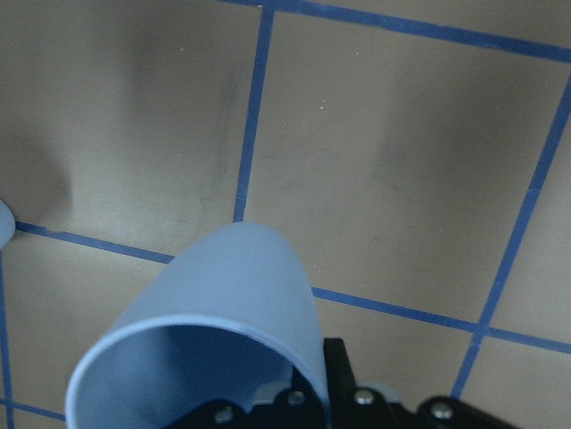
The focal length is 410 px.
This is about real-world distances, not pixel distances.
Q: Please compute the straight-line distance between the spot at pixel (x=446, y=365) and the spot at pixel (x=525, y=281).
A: approx. 4.2 inches
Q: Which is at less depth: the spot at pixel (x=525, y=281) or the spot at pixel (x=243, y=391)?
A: the spot at pixel (x=243, y=391)
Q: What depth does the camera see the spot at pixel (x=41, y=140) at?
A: approx. 14.8 inches
